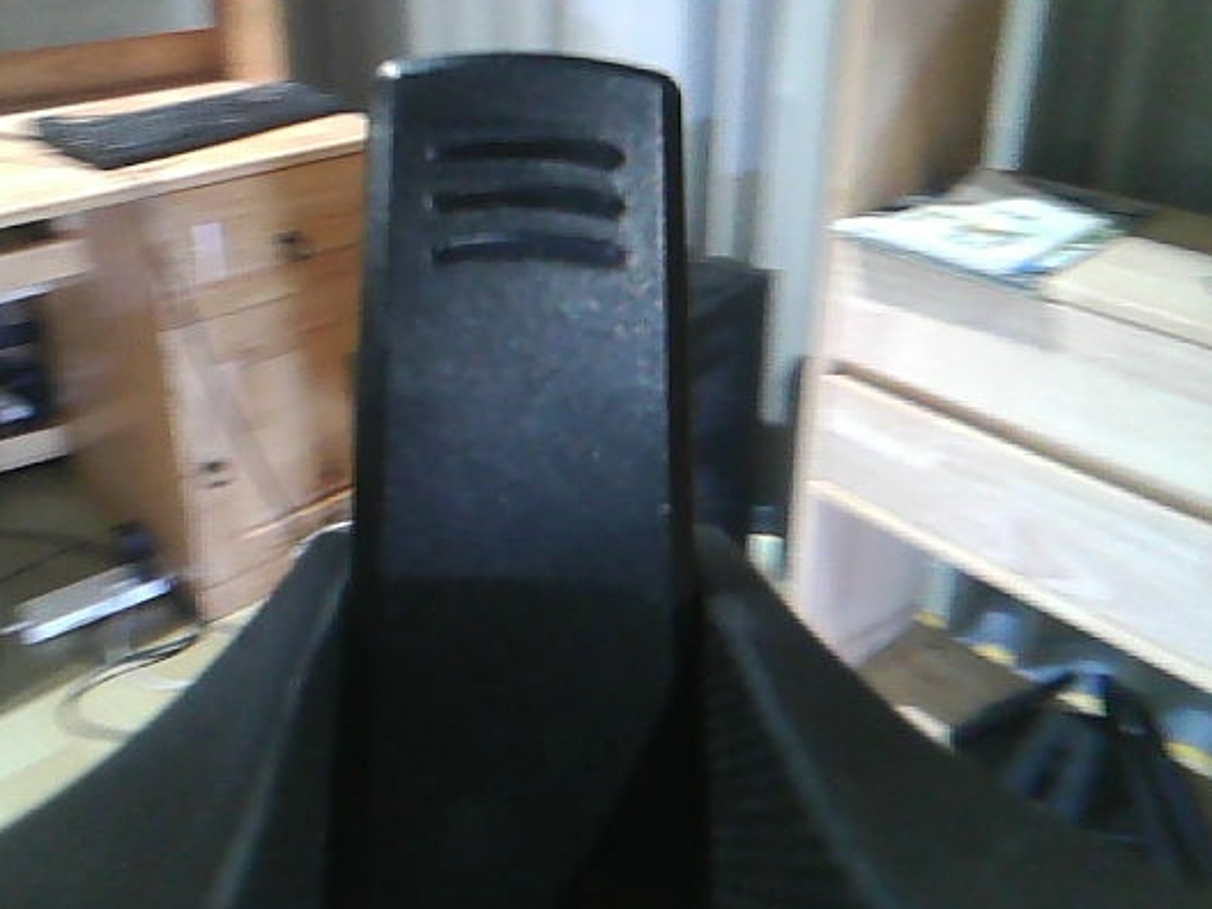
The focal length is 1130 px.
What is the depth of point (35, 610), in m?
1.75
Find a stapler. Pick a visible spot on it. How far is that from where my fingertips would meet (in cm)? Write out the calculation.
Where the fingertips would meet: at (520, 605), depth ≈ 12.0 cm
Stapler: at (523, 463), depth ≈ 10.9 cm
Ahead = object depth − fingertip depth = 10.9 − 12.0 = -1.1 cm
Right of the fingertips ≈ 0.0 cm
Down from the fingertips ≈ -1.6 cm
Straight-line distance = √(ahead² + right² + down²) = √((-1.1)² + 0.0² + (-1.6)²) = 1.9 cm
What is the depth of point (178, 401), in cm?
160.1
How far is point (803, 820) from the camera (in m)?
0.09
